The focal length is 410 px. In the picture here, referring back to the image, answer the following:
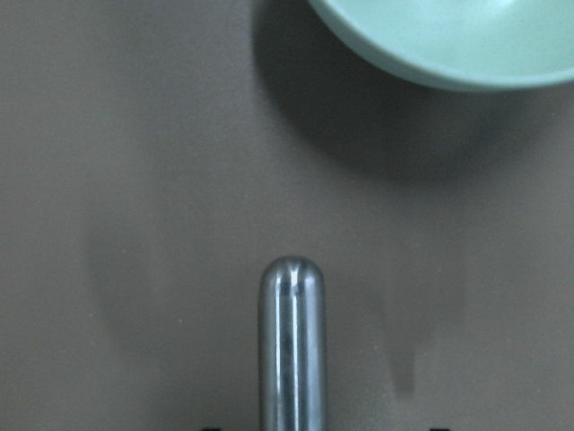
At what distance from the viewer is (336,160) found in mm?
166

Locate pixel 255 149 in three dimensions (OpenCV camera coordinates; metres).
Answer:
(-0.013, -0.026, 0.166)

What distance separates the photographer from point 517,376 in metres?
0.168

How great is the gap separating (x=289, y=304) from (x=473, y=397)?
8.9 centimetres

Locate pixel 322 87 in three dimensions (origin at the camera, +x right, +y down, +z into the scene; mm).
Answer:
(14, -50, 165)

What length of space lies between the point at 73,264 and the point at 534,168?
0.622 feet

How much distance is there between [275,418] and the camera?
0.486 ft

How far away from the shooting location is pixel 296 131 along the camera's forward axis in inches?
6.53

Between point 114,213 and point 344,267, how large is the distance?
95 millimetres

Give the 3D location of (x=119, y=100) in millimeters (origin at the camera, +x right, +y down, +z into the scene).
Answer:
(-67, -45, 165)

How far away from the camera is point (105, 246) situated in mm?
167

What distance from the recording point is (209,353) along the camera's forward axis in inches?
6.59

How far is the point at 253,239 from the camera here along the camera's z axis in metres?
0.167

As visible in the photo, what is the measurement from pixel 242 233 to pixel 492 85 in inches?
3.98

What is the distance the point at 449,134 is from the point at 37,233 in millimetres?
170

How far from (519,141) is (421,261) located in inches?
2.44

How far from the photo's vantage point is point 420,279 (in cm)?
16.7

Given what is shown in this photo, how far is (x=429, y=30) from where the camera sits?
0.162 meters
